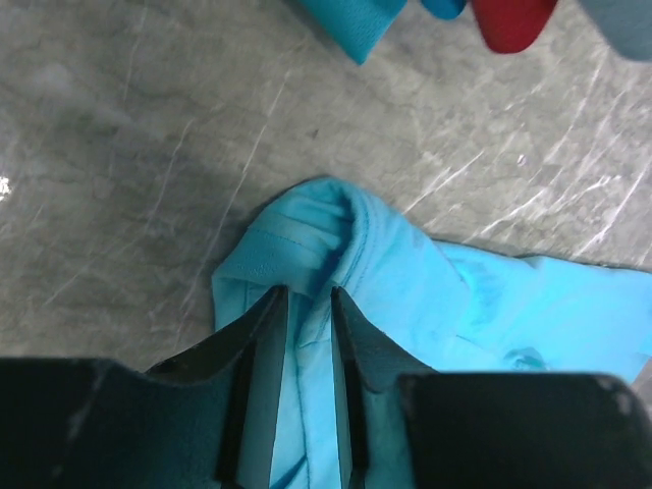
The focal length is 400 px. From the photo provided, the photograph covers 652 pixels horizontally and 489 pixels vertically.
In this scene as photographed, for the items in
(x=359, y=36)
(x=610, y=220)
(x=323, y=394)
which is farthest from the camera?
(x=610, y=220)

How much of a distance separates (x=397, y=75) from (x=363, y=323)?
0.317 ft

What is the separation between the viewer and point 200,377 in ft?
0.220

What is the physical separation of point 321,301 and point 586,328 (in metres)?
0.319

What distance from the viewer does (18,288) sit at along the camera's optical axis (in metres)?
0.114

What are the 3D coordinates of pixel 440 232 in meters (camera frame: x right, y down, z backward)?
(0.058, -0.007, -0.201)

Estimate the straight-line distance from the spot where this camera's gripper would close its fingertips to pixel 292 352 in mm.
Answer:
37

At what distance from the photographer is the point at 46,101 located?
9.9cm

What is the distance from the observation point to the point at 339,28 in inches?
4.57

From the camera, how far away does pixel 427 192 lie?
0.602ft

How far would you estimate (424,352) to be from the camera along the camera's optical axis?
21.2 centimetres

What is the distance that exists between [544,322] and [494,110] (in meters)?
0.190

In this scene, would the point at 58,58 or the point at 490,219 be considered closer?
the point at 58,58

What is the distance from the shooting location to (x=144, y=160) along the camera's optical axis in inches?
4.60

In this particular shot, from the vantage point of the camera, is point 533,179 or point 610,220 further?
point 610,220

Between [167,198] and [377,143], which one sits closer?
[167,198]

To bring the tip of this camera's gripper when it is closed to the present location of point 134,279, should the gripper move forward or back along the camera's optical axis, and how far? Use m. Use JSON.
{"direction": "back", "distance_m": 0.019}

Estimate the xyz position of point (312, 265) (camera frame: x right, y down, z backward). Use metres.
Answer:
(-0.004, 0.007, -0.145)

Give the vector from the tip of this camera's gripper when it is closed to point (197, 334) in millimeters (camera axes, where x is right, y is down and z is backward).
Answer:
(-43, 16, -3)

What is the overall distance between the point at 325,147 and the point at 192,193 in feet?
0.165

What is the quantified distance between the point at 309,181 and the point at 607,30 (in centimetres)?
9.5

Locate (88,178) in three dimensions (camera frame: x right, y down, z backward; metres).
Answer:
(-0.067, -0.019, -0.111)

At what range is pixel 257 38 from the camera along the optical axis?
0.388 ft

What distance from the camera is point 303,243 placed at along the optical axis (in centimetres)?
14.1

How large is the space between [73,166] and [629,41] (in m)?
0.137

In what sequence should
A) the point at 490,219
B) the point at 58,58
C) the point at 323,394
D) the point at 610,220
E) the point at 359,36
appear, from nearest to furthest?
the point at 58,58, the point at 359,36, the point at 323,394, the point at 490,219, the point at 610,220

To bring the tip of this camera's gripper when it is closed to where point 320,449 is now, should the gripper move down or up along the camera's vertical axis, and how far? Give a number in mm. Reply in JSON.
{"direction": "down", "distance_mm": 94}
